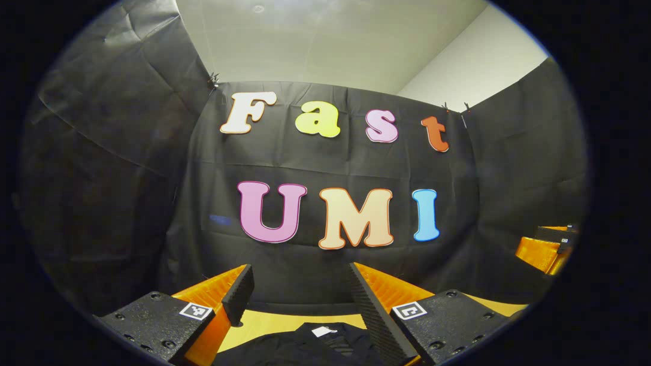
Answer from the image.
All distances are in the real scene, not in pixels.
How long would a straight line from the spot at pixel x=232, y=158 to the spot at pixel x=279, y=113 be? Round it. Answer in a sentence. The vector from the spot at pixel x=232, y=158 to the spot at pixel x=279, y=113 has a length of 0.37 meters.
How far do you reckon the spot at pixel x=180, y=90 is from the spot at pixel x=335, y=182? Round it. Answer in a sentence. The distance separating the spot at pixel x=180, y=90 and the spot at pixel x=335, y=182 is roughly 0.87 meters.
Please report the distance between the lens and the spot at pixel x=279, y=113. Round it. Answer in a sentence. From the viewpoint of this photo, the spot at pixel x=279, y=113 is 0.92 meters away.
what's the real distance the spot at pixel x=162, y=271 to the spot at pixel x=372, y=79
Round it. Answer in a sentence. In the real scene, the spot at pixel x=162, y=271 and the spot at pixel x=372, y=79 are separated by 2.86 meters, point to point.
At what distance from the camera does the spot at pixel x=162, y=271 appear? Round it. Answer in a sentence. From the viewpoint of this photo, the spot at pixel x=162, y=271 is 0.53 meters away.
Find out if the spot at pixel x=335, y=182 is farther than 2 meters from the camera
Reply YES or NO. NO.
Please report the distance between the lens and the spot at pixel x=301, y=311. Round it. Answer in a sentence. The scene depth at the spot at pixel x=301, y=311 is 0.67 meters.
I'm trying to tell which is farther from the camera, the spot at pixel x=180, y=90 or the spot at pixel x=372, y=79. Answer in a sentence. In this photo, of the spot at pixel x=180, y=90 and the spot at pixel x=372, y=79, the more distant one is the spot at pixel x=372, y=79.
